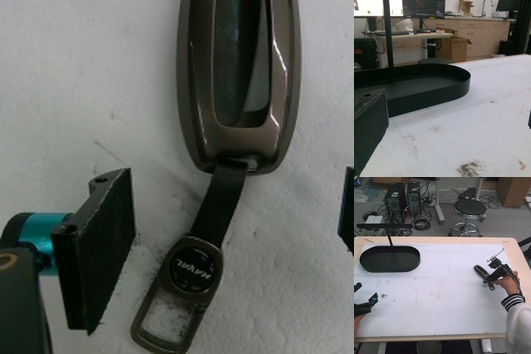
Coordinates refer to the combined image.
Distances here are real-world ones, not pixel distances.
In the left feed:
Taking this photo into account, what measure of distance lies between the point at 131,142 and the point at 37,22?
5.6cm

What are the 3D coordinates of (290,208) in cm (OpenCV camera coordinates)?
(4.3, 1.2, 11.8)

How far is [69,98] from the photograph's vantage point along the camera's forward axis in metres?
0.122

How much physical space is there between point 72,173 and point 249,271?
7.4 centimetres

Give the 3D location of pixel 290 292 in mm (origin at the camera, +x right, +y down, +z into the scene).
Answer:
(42, 43, 117)

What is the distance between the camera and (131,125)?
121 millimetres

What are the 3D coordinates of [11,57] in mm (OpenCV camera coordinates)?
(-61, -44, 123)

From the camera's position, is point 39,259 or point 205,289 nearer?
point 39,259

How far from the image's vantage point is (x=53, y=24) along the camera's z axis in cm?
12.3

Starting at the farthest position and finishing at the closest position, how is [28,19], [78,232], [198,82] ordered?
[28,19]
[198,82]
[78,232]

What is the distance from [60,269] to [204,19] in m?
0.084

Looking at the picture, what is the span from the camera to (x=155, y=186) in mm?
120

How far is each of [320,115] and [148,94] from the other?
0.066 metres

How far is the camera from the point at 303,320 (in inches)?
4.56

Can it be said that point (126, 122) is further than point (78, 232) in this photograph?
Yes

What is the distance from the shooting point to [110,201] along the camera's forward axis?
0.081m

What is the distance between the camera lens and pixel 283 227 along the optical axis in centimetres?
11.8

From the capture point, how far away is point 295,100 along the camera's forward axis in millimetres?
105

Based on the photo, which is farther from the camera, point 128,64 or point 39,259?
point 128,64

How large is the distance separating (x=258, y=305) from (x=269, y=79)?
8.0 cm

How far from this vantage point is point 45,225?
0.075 m

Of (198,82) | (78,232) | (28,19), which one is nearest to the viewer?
(78,232)

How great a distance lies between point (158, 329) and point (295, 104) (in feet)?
0.305
